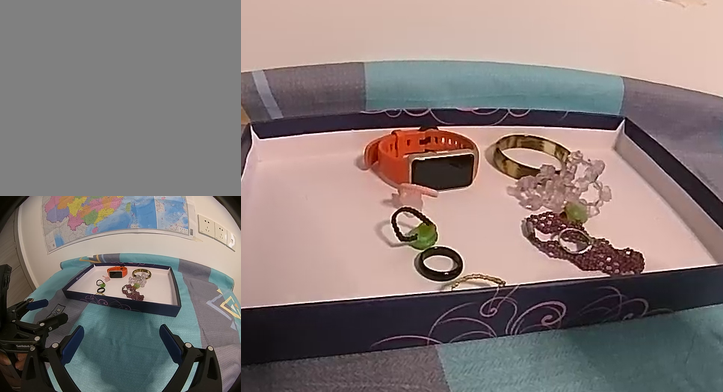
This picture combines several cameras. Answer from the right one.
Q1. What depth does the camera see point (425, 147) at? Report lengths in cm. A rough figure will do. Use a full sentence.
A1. The distance between the lens and point (425, 147) is 33 centimeters.

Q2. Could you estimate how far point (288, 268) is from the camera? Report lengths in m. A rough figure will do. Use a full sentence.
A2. Point (288, 268) has a depth from the camera of 0.21 meters.

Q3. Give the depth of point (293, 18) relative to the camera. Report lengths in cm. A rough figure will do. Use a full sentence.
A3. The distance between the lens and point (293, 18) is 35 centimeters.

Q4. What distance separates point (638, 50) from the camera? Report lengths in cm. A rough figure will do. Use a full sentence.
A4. The camera sees point (638, 50) at a depth of 46 centimeters.

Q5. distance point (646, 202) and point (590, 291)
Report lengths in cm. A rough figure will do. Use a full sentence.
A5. The estimated distance from point (590, 291) to point (646, 202) is 15 centimeters.

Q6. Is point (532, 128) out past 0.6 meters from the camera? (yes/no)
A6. no

